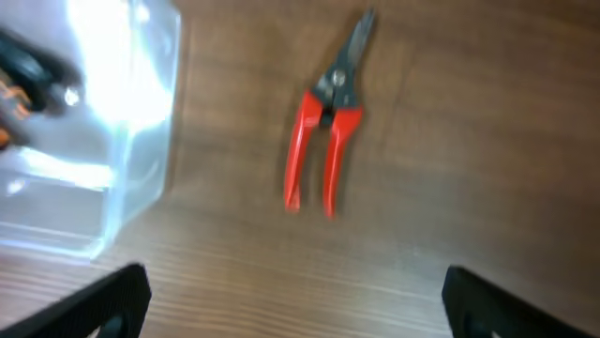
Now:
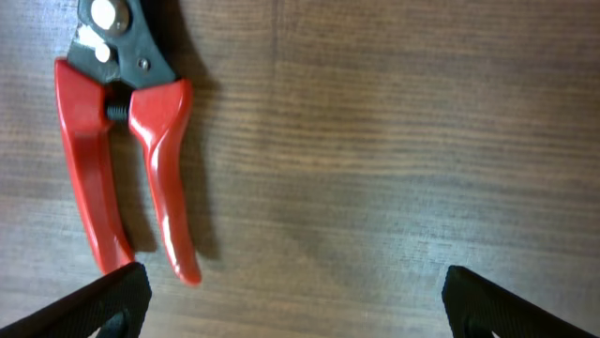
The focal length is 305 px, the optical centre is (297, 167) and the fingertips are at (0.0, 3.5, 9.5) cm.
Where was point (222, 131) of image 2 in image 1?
[364, 138]
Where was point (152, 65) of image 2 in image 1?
[350, 101]
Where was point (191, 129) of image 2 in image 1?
[354, 135]
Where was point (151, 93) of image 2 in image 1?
[346, 114]
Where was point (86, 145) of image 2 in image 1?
[307, 134]
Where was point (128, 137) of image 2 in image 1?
[326, 134]
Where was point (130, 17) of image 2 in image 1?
[346, 79]
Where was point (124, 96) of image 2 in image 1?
[331, 113]
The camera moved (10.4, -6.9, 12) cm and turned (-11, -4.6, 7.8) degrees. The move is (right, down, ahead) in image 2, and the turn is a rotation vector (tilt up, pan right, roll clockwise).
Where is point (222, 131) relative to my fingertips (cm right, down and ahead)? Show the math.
In image 1: (364, 138)
Lens distortion: small
Corrected for the turn = (364, 138) rotated by (11, 4.6, -7.8) degrees = (385, 65)
Parallax in x = 385 - 222 = 163 px
Pixels from centre = 385 - 297 = 88 px
Depth = (focal length * move right - pixels from centre * move ahead) / parallax = (305 * 10.4 - 88 * 12) / 163 = (3172 - 1056) / 163 = 2116 / 163 = 13.0 cm
Right of the camera = (x - centre x) * depth / focal length = (222 - 297) * 13.0 / 305 = -3.2 cm
Down from the camera = (y - centre y) * depth / focal length = (131 - 167) * 13.0 / 305 = -1.5 cm
From the fingertips = (right, down, depth) - fingertips = (-3.2, -1.5, 13.0) - (0.0, 3.5, 9.5) = (-3.2, -5.0, 3.5) cm
If I closed now, would that point be between the fingertips? no
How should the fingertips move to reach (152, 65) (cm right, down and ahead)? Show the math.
In image 1: (350, 101)
Lens distortion: small
Corrected for the turn = (350, 101) rotated by (11, 4.6, -7.8) degrees = (366, 25)
Parallax in x = 366 - 152 = 214 px
Pixels from centre = 366 - 297 = 69 px
Depth = (focal length * move right - pixels from centre * move ahead) / parallax = (305 * 10.4 - 69 * 12) / 214 = (3172 - 828) / 214 = 2344 / 214 = 11.0 cm
Right of the camera = (x - centre x) * depth / focal length = (152 - 297) * 11.0 / 305 = -5.2 cm
Down from the camera = (y - centre y) * depth / focal length = (65 - 167) * 11.0 / 305 = -3.7 cm
From the fingertips = (right, down, depth) - fingertips = (-5.2, -3.7, 11.0) - (0.0, 3.5, 9.5) = (-5.2, -7.2, 1.5) cm
If I closed now, would that point be between the fingertips? no
